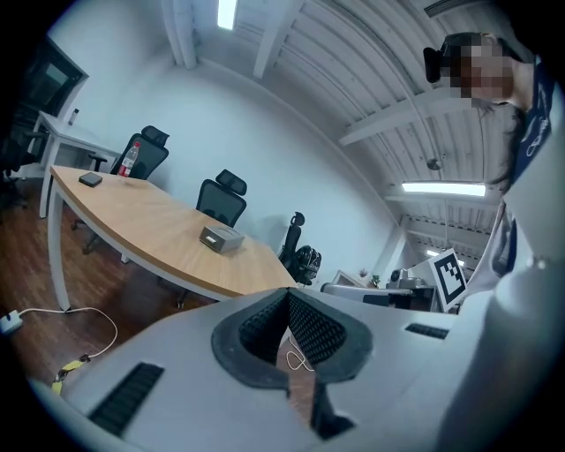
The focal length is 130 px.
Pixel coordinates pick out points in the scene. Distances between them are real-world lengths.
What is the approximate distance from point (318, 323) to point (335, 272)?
294.5 cm

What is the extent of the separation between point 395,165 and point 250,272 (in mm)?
3024

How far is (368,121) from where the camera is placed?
4.645 feet

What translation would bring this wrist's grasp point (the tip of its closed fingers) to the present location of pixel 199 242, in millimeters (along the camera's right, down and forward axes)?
(-359, 21, 385)

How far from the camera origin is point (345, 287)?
14.1 centimetres

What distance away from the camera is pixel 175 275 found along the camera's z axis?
0.286 m

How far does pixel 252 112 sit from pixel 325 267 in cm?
294.6

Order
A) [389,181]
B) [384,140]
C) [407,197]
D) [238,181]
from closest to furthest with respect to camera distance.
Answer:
[238,181]
[384,140]
[407,197]
[389,181]

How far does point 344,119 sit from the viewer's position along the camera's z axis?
5.912 ft

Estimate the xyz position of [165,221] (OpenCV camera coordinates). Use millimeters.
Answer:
(-508, -14, 462)

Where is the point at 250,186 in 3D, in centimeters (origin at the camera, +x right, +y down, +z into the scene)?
(-47.9, -53.7, 182.0)

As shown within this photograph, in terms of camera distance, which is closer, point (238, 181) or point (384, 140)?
point (238, 181)

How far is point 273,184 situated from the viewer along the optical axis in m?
1.927

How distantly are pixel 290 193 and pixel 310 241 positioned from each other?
89.1 centimetres

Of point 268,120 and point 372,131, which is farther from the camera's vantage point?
point 268,120

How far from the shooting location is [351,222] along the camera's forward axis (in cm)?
257.0

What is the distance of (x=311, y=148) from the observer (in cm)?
201.4

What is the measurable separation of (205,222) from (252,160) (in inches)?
51.75

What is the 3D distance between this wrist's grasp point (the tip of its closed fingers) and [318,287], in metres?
2.812

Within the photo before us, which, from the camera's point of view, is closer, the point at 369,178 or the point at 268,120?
the point at 268,120

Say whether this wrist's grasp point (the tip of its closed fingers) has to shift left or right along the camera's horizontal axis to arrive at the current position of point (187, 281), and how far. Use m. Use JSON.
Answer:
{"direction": "left", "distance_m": 0.269}

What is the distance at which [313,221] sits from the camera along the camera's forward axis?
2257 mm

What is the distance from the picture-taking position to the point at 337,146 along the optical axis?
6.678 feet

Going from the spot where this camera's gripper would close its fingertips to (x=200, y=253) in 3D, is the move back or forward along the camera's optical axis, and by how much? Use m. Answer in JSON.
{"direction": "forward", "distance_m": 0.318}

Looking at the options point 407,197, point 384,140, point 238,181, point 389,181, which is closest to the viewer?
point 238,181

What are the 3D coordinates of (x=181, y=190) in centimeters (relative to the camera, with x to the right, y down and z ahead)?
(-137.0, -45.8, 149.6)

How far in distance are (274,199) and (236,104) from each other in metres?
1.571
